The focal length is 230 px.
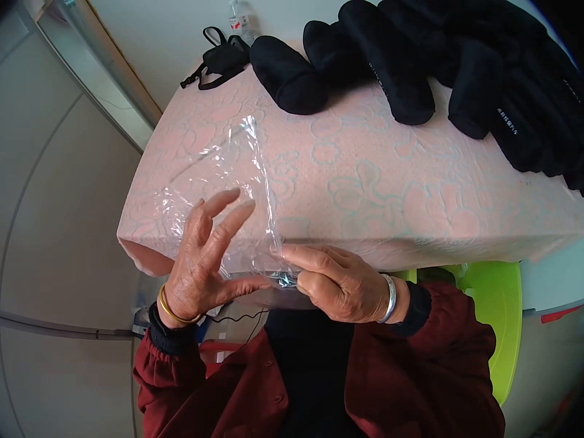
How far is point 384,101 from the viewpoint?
47.0cm

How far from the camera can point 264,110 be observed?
48.9 centimetres

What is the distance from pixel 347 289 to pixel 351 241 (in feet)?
0.547

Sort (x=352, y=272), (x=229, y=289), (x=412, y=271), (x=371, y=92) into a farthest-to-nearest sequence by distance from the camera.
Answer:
(x=412, y=271)
(x=371, y=92)
(x=229, y=289)
(x=352, y=272)

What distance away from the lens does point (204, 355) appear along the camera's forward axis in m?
0.908

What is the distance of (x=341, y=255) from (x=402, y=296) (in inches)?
3.92

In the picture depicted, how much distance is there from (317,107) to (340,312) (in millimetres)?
421

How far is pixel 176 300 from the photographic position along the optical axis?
0.694 feet

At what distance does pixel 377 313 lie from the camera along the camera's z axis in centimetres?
22.3

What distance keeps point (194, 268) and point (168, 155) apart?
15.32 inches

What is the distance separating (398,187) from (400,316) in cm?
23.3

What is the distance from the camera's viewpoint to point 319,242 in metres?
0.359

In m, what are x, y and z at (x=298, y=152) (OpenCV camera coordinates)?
(0.014, -0.130, 0.426)

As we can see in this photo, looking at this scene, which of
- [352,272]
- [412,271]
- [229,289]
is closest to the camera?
[352,272]

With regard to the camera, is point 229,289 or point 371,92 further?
point 371,92

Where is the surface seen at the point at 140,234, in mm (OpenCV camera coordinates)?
(-313, 29, 388)

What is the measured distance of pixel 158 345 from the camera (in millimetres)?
215

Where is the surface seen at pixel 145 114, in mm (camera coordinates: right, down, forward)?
(-798, -602, 956)

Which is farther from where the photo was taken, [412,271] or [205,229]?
[412,271]

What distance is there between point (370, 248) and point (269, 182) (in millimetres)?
217

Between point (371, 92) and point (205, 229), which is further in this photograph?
point (371, 92)

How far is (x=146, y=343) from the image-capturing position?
222 mm

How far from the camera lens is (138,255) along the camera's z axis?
18.01 inches
